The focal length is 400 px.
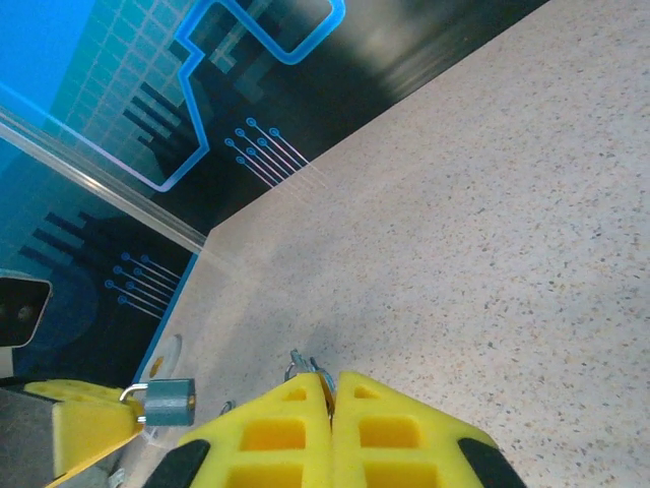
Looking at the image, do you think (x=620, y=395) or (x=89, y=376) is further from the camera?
(x=89, y=376)

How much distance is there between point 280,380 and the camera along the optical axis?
0.434 m

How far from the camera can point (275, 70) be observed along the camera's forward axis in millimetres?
606

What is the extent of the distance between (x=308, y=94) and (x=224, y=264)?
355 mm

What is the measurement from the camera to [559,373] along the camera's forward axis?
235 mm

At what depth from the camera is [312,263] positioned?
0.523 meters

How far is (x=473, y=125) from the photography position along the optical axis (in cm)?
43.2

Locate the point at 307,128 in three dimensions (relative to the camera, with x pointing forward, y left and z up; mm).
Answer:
(680, 33, 204)

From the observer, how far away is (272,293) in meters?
0.560

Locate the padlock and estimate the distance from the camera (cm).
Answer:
(168, 402), 21.2 cm

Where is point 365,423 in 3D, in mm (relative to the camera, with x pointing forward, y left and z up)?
(70, -7, -31)

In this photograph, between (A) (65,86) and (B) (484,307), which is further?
(A) (65,86)

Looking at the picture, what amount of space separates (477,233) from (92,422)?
12.03 inches

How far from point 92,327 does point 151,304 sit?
0.132 meters

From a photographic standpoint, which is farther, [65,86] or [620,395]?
[65,86]

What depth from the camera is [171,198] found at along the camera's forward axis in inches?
36.46

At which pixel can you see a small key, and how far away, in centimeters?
(306, 364), 41.1 centimeters

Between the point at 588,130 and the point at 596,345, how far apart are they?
7.14 inches

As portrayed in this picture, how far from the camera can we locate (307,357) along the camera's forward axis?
423mm
